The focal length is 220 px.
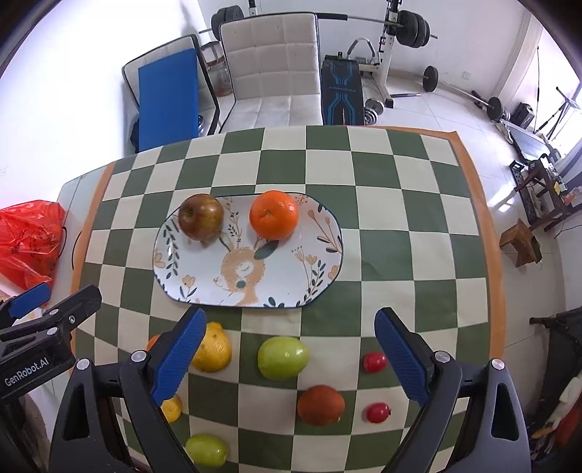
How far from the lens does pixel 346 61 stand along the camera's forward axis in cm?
124.2

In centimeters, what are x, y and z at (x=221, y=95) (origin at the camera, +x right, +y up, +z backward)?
(-58.5, 130.8, -155.5)

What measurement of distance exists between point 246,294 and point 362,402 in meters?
0.21

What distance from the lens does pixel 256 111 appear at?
2.686ft

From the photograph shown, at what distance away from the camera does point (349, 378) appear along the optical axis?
0.24 m

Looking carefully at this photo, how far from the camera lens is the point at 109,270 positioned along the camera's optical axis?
32.2 centimetres

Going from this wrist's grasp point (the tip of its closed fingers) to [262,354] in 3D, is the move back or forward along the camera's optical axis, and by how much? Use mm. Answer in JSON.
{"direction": "forward", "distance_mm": 97}

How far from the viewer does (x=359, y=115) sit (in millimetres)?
1133

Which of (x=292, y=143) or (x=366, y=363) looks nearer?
(x=366, y=363)

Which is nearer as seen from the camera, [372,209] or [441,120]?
[372,209]

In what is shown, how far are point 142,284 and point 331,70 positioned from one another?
170.8 centimetres

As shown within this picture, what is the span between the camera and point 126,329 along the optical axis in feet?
0.93

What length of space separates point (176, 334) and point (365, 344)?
0.24m

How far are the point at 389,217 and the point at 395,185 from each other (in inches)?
2.46

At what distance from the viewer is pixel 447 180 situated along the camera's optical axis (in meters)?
0.32

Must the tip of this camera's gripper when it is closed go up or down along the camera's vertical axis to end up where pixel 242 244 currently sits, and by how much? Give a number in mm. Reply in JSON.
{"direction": "up", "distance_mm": 39}

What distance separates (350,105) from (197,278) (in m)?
1.35

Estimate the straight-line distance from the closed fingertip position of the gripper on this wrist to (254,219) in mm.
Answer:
163

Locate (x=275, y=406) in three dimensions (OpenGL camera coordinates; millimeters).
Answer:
(-18, -208, -239)

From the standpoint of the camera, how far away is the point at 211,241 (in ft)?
1.02

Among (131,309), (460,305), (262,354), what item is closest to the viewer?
(262,354)

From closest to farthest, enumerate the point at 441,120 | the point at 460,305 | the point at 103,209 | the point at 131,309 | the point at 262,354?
the point at 262,354, the point at 460,305, the point at 131,309, the point at 103,209, the point at 441,120

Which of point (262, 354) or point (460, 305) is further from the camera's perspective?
point (460, 305)

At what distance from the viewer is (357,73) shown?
3.928ft

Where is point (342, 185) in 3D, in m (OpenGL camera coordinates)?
(0.081, 0.095, -0.330)

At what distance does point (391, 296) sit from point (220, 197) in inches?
10.88

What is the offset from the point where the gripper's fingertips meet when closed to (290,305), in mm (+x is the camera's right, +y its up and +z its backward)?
(0, -32, -125)
